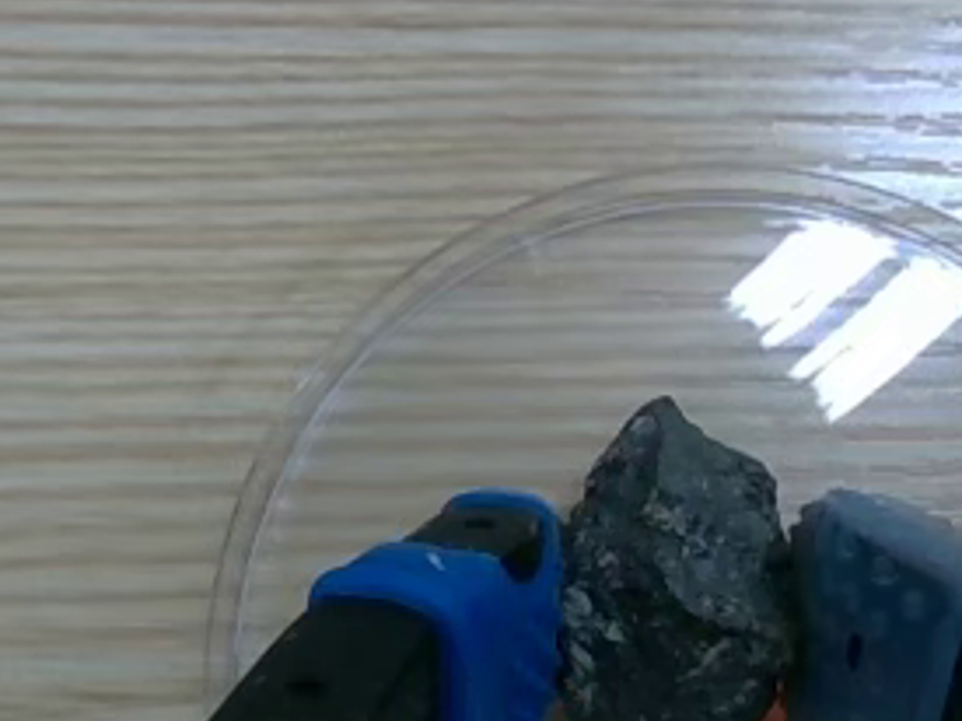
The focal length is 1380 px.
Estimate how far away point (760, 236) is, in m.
0.134
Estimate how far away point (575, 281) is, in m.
0.134
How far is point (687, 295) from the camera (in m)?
0.133
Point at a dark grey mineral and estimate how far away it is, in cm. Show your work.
Position in the image: (662, 551)
Opposite edges: (564, 595), (785, 595)
Size in pixels = 785 − 564 = 221 px
Real size ≈ 2.1 cm
Distance = focal length × real size ÷ size in pixels = 1380 × 2.1 ÷ 221 = 13.1 cm
